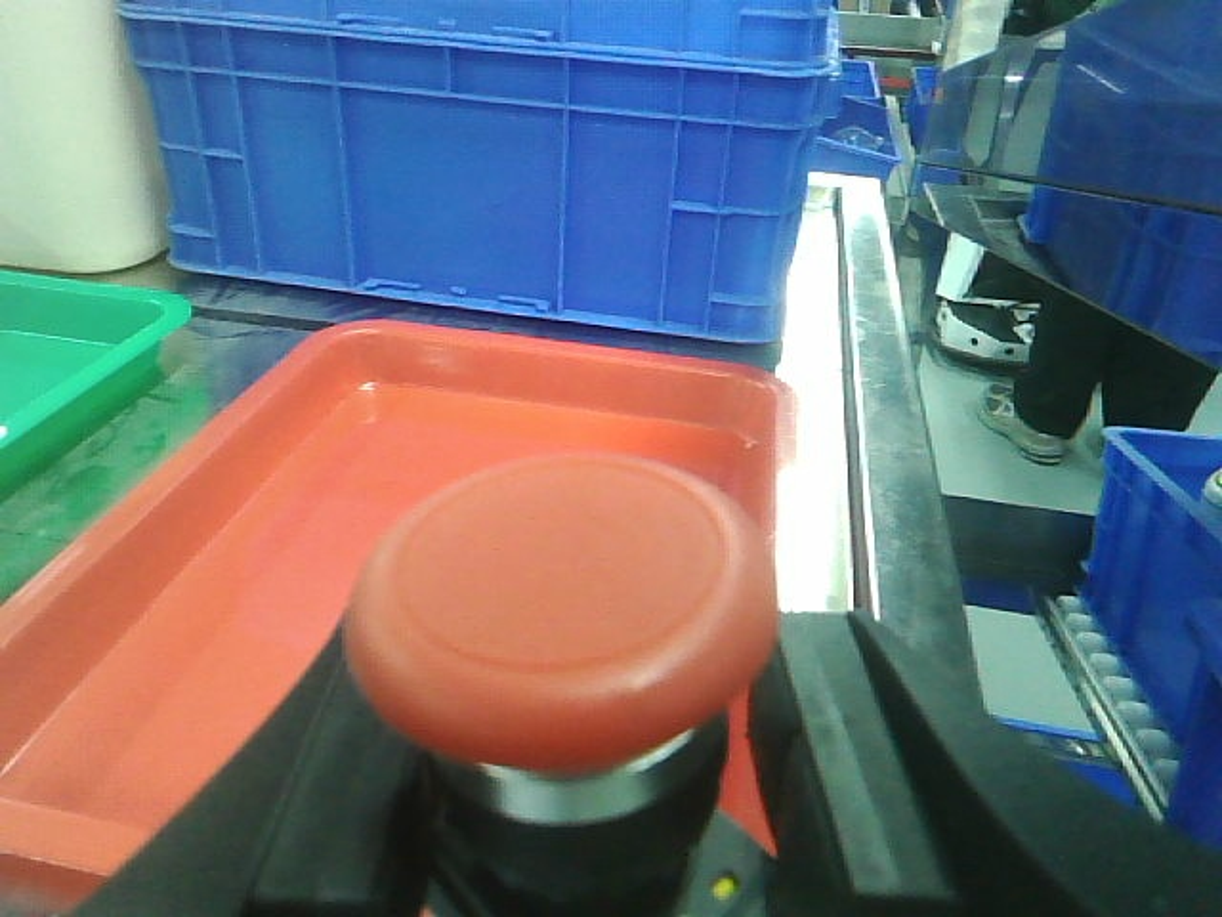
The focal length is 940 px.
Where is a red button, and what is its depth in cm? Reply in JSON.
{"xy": [566, 610], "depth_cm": 8.4}
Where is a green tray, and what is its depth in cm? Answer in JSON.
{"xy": [79, 342], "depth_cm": 54.1}
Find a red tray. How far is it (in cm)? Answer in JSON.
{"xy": [167, 631], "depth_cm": 34.8}
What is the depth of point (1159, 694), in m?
0.69
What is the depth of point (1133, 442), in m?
0.81
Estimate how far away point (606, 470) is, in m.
0.10
